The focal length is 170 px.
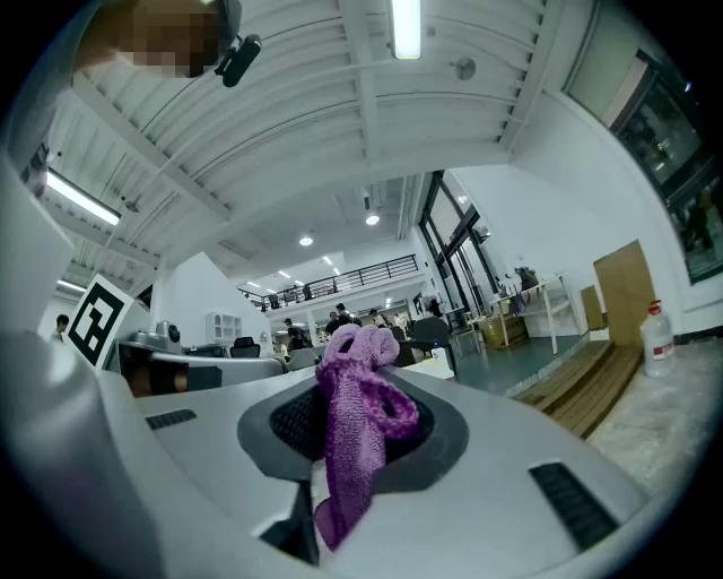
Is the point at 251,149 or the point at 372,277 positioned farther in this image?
the point at 372,277

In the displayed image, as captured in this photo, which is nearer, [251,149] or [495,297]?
[251,149]

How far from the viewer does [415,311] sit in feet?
20.57

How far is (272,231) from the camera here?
5.36 meters

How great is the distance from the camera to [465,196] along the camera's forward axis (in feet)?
11.03

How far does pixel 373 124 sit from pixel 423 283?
5719mm

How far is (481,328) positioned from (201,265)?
6.29m

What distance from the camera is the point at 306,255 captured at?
20.057 feet

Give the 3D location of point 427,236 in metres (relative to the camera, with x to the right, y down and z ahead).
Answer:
(2.575, -1.733, 6.045)

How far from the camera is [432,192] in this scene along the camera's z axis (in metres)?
4.88

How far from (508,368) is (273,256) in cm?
693.4

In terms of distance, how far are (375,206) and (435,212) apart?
2145mm

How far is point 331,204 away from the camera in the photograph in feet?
16.59

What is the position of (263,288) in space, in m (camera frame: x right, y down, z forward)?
(-3.925, 0.249, 6.482)

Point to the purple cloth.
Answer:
(356, 425)

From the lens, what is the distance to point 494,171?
199.5 cm

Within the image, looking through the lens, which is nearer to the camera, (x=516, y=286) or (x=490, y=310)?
(x=516, y=286)

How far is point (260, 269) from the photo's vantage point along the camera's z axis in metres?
5.90
